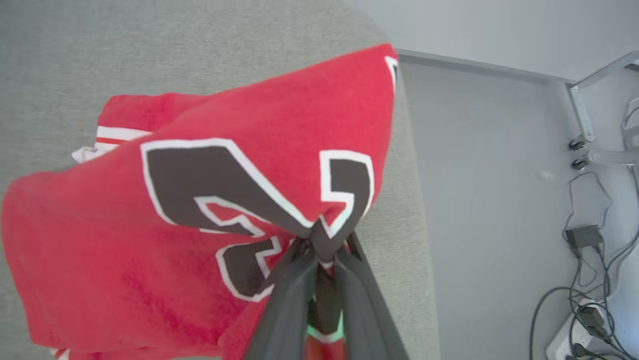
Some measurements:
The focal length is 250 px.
Of pixel (273, 26) and pixel (409, 203), which has the smaller depth? Answer: pixel (409, 203)
Could you figure out which of pixel (78, 127) and pixel (274, 39) is farther away? Answer: pixel (274, 39)
Need depth of pixel (412, 284) from the camera. No need to be exact. Write numbers in words. Answer: twenty-four centimetres
How much distance separates the camera from pixel (392, 196)? No need to be exact. Write numbers in words. Answer: twenty-six centimetres
what is distance between pixel (274, 39) and pixel (78, 127)
No need to be exact. Write numbers in words. Answer: twenty-one centimetres
Measure how far pixel (392, 196) and pixel (409, 203) are from each other. No need to be exact. Write numbers in words. Answer: two centimetres
